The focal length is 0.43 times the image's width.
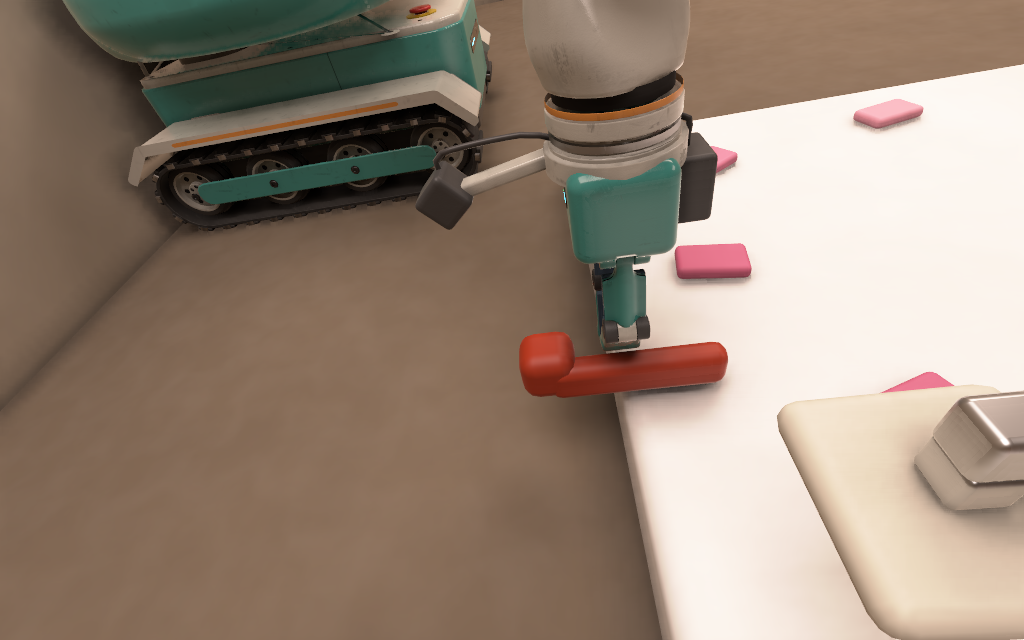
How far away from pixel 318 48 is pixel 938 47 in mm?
1053

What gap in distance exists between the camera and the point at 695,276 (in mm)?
398

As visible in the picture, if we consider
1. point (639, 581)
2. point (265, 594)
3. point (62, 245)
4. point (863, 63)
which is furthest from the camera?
point (863, 63)

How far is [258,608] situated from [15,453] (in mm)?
381

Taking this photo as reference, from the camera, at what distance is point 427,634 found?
29.6cm

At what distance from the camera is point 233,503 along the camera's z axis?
1.283 feet

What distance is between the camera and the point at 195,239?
0.776 meters

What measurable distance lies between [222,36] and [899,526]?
0.768m

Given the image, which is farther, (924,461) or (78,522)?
(78,522)

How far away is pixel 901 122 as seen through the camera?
534 millimetres

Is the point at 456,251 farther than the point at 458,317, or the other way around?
the point at 456,251

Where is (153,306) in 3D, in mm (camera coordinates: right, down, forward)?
(-504, -19, 644)

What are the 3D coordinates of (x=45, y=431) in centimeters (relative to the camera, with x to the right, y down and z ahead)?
(-50.7, 12.1, 49.7)

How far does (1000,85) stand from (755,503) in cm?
66.6

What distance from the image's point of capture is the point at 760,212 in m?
0.457

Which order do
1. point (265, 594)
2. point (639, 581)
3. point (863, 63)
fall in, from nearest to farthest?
1. point (639, 581)
2. point (265, 594)
3. point (863, 63)

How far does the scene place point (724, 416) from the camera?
0.996 feet

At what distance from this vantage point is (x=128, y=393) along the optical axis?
519 millimetres

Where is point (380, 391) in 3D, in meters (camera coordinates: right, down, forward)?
(-0.130, 0.071, 0.454)

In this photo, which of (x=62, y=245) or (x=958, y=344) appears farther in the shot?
(x=62, y=245)

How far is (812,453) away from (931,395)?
0.046 meters

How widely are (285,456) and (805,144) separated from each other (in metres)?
0.652

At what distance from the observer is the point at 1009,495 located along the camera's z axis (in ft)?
0.381
